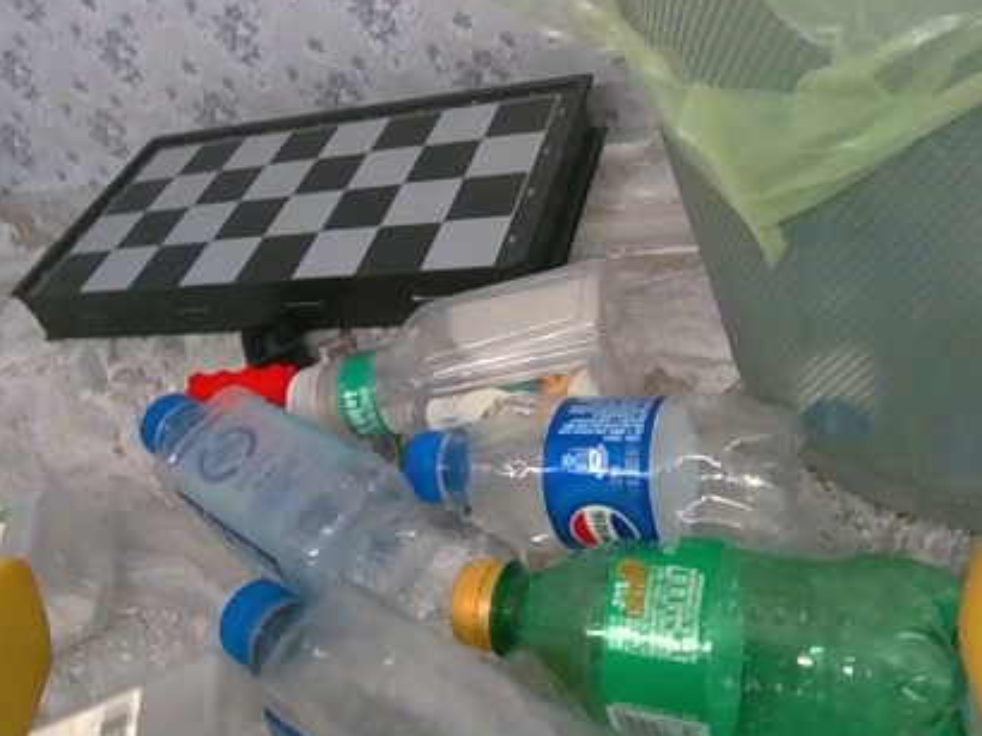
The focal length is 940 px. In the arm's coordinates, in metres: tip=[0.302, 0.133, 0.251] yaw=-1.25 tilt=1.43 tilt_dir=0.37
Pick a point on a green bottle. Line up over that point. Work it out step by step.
Green bottle: at (755, 638)
Spot straight below the gripper: below the image
Offset right in the image ≈ 0.020 m
Offset up in the image ≈ 0.097 m
Image right, in the arm's axes = (cos(yaw), sin(yaw)) = (cos(-1.25), sin(-1.25)) = (0.315, -0.949)
Image up, in the arm's axes = (-sin(yaw), cos(yaw)) = (0.949, 0.315)
Move = offset right · image right + offset up · image up = 0.020 · (0.315, -0.949) + 0.097 · (0.949, 0.315) = (0.098, 0.012) m
New position = tip + move = (0.302, 0.133) + (0.098, 0.012) = (0.400, 0.145) m
Length of the move = √(0.098² + 0.012²) = 0.099 m
Lined up to begin with (within 0.02 m)? 0.099 ≥ 0.02, so no
